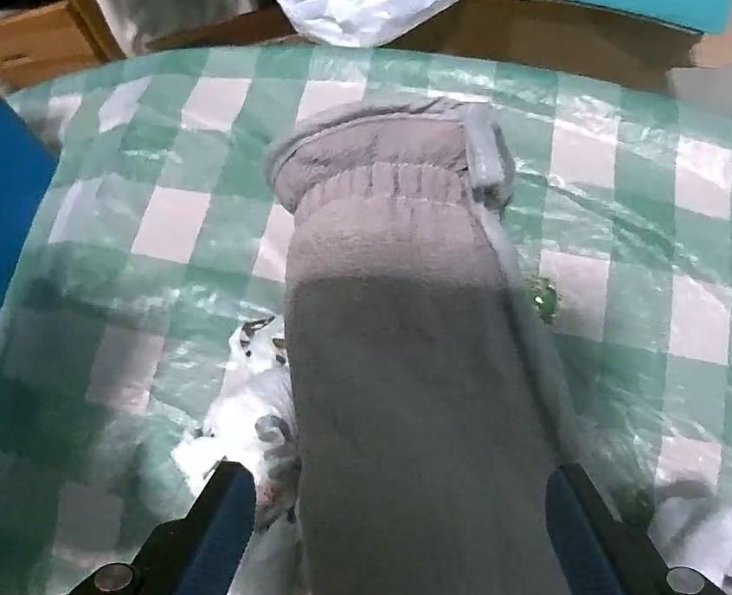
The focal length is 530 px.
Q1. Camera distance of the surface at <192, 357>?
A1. 0.209 meters

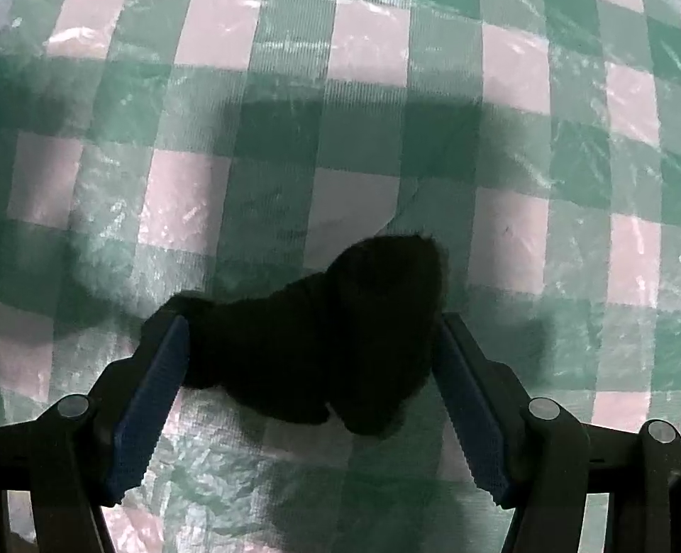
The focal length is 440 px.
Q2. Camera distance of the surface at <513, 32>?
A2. 0.145 meters

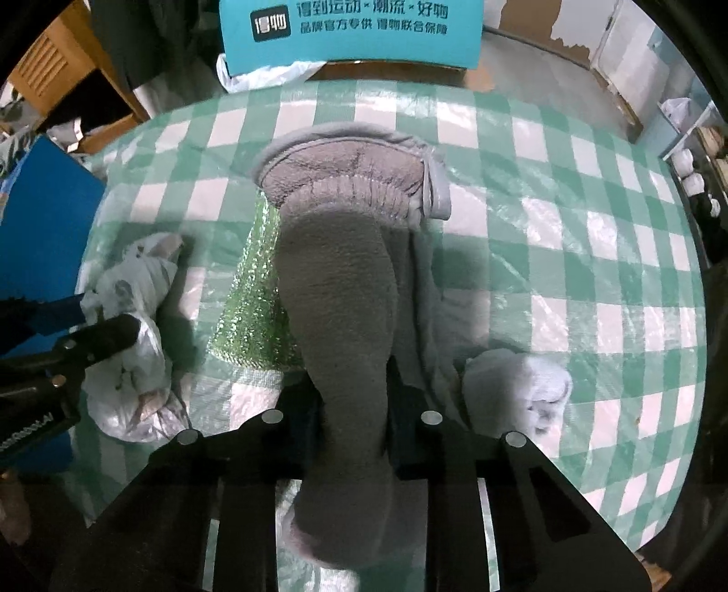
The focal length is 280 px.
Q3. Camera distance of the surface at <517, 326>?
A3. 0.145 meters

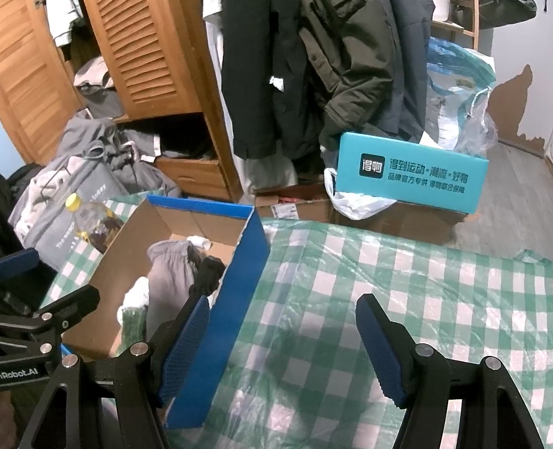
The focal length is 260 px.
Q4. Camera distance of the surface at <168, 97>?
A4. 0.708 meters

